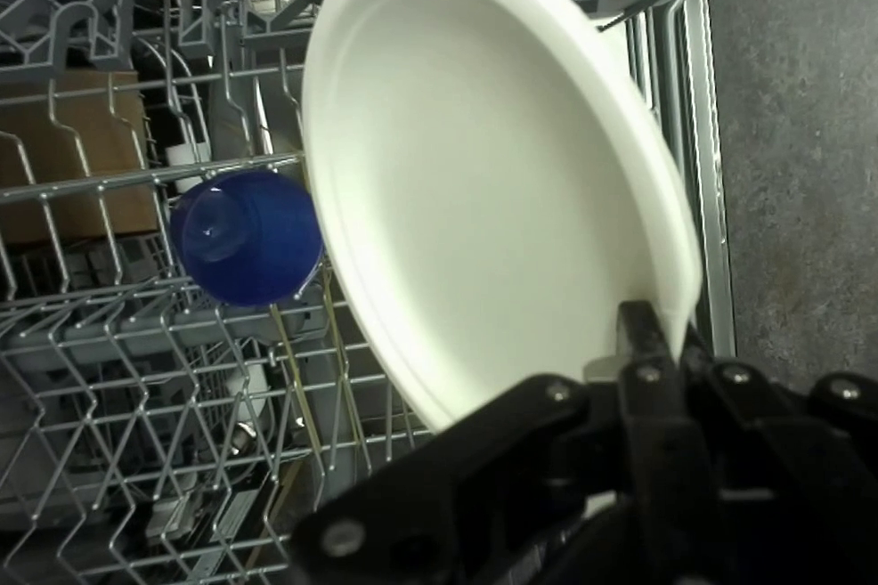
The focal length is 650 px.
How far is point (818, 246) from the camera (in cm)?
113.2
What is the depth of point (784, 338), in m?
1.163
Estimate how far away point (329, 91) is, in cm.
22.2
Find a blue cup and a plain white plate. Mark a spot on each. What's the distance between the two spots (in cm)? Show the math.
Blue cup: pixel (244, 221), depth ~ 35.9 cm
Plain white plate: pixel (498, 185), depth ~ 20.6 cm
Gap across the image ~ 14.6 cm
Depth gap = 35.9 - 20.6 = 15.3 cm
Distance = sqrt(gap across the image**2 + depth gap**2) = sqrt(14.6**2 + 15.3**2) = 21.1 cm
